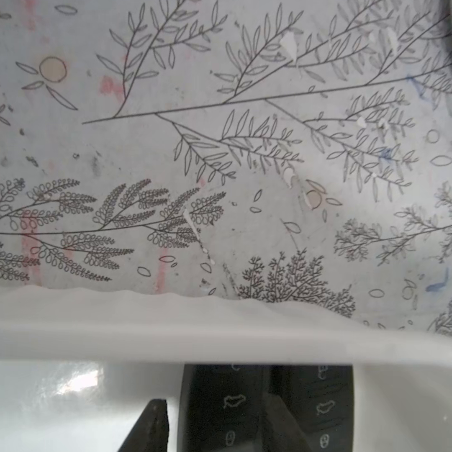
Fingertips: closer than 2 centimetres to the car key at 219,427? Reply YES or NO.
YES

